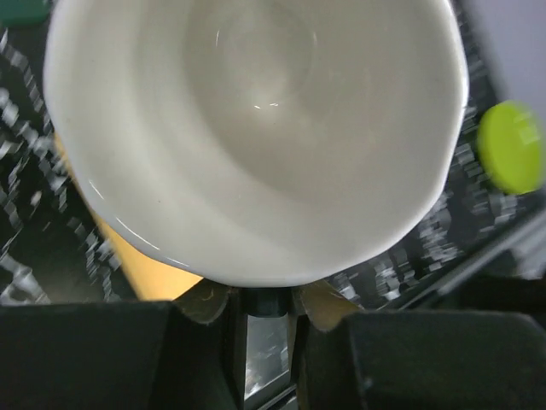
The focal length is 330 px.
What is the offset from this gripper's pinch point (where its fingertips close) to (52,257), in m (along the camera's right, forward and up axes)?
(-0.191, 0.137, -0.024)

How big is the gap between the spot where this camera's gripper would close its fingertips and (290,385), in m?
0.271

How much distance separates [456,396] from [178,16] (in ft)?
0.276

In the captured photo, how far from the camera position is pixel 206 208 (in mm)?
90

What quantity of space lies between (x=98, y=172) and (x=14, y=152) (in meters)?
0.282

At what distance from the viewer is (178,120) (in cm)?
8.5

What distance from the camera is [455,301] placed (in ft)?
1.507

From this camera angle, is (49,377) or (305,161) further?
(305,161)

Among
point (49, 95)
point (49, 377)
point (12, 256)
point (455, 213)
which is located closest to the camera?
point (49, 377)

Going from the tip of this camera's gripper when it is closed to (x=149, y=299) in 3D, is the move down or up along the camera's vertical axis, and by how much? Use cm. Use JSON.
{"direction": "down", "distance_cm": 6.5}

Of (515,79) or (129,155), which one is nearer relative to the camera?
(129,155)

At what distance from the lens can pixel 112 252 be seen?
12.00 inches

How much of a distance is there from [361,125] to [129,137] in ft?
0.190

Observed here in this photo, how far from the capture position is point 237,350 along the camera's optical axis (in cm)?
8.7

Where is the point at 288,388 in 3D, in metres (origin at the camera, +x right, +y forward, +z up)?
(0.016, 0.356, -0.194)

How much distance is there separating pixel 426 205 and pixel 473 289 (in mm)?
472

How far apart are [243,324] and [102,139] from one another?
6.6cm

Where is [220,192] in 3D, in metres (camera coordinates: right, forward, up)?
(-0.015, 0.091, 0.004)

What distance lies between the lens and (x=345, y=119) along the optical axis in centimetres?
8.7

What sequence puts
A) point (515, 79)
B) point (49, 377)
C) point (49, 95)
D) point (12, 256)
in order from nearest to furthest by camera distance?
1. point (49, 377)
2. point (49, 95)
3. point (12, 256)
4. point (515, 79)

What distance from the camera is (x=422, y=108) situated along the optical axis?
0.245 ft

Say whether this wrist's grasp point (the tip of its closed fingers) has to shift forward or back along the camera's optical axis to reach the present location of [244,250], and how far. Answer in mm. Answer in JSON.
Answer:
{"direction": "back", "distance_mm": 60}

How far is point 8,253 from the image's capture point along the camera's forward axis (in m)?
0.275

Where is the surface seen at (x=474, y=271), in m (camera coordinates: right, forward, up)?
(0.295, 0.485, -0.093)

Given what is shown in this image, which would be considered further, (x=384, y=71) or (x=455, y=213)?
(x=455, y=213)

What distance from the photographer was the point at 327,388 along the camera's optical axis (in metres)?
0.060
